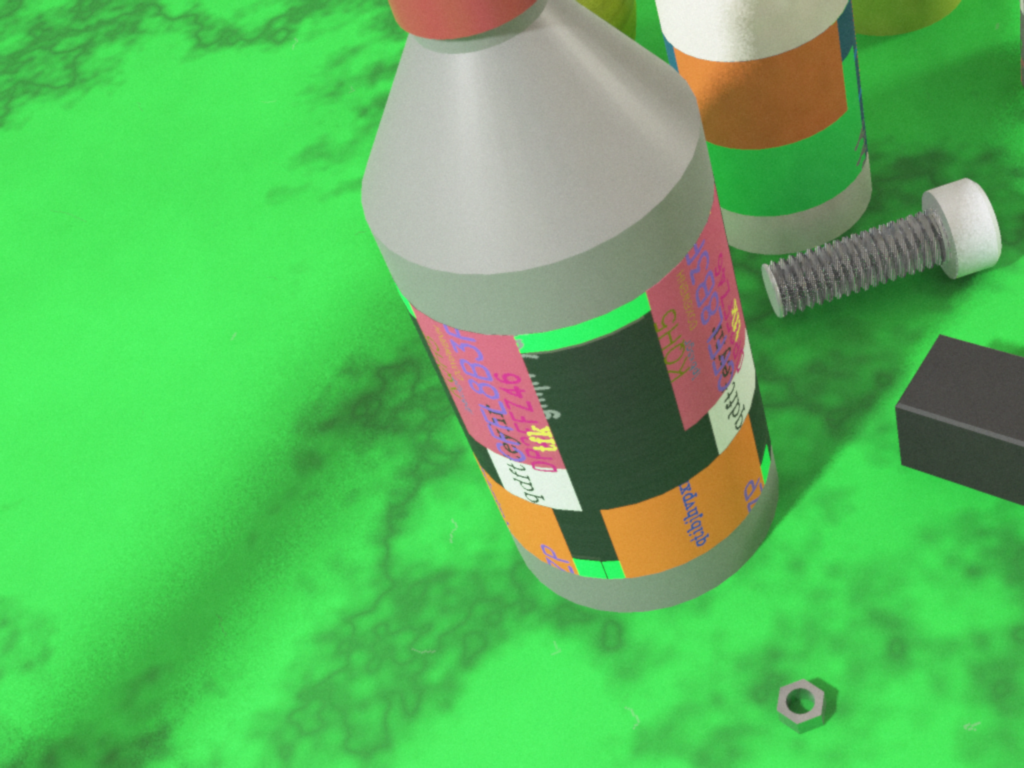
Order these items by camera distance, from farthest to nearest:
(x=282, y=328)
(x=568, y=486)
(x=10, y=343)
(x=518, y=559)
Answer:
1. (x=10, y=343)
2. (x=282, y=328)
3. (x=518, y=559)
4. (x=568, y=486)

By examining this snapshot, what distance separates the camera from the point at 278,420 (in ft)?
1.373

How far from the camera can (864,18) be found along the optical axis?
0.458 m

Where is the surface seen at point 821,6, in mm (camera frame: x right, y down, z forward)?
(78, -95, 353)

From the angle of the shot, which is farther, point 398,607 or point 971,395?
point 398,607

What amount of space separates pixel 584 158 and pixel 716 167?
14.7 centimetres

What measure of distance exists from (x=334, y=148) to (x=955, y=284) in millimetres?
227

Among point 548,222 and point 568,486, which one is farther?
point 568,486

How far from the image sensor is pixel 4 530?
41.9 cm

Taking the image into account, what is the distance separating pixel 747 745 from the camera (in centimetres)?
31.1

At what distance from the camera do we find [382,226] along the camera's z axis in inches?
10.74

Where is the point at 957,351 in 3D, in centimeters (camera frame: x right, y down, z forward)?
(10.6, -0.8, 33.6)

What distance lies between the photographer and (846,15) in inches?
14.35

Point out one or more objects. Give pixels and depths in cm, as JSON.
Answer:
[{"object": "bolt", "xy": [892, 250], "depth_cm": 37.5}]

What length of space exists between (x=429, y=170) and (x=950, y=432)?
0.144 m

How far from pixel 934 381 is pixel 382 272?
18.7 cm

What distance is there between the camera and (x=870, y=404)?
1.193ft

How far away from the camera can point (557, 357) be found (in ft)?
0.900
